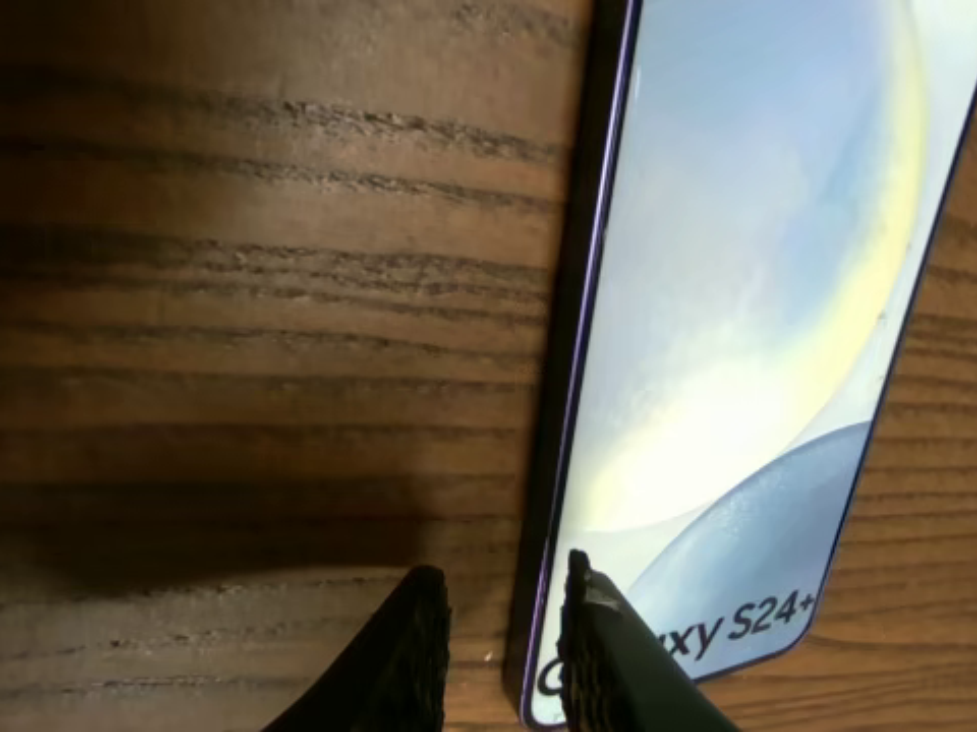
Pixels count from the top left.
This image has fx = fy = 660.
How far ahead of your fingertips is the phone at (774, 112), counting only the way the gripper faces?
Roughly 1.3 inches.
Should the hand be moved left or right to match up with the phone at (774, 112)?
right
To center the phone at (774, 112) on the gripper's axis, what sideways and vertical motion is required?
1.5 inches right, then 2.5 inches up.
